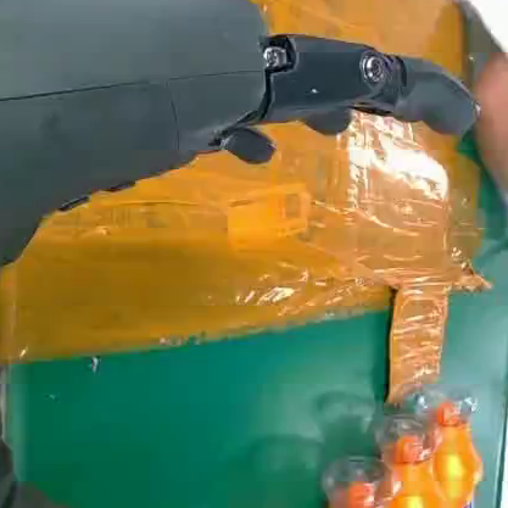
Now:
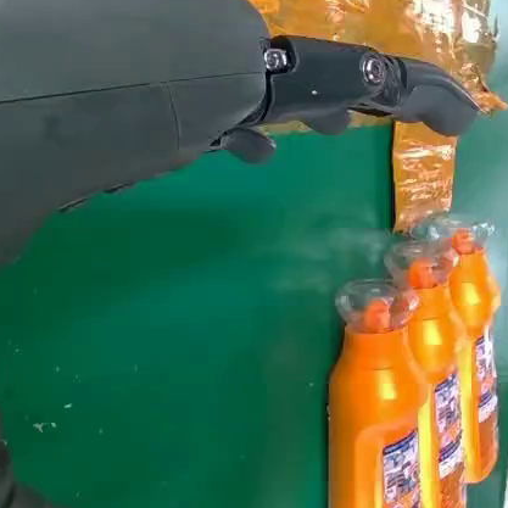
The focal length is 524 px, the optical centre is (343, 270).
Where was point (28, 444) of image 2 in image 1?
out of view
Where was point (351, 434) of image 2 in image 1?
out of view
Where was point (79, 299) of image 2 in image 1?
[117, 485]
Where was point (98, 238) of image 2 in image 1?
[141, 430]
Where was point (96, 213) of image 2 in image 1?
[144, 409]
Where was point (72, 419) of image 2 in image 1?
out of view
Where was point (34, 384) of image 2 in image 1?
out of view
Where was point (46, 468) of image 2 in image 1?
out of view
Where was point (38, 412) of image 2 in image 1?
out of view
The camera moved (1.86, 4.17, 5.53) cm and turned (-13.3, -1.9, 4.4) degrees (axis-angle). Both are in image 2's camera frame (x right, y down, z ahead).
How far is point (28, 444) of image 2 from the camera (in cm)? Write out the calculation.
In image 1: out of view, so can't triangulate
Depth ≈ 22.4 cm
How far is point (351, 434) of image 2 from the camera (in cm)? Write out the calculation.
In image 1: out of view, so can't triangulate
Depth ≈ 40.3 cm
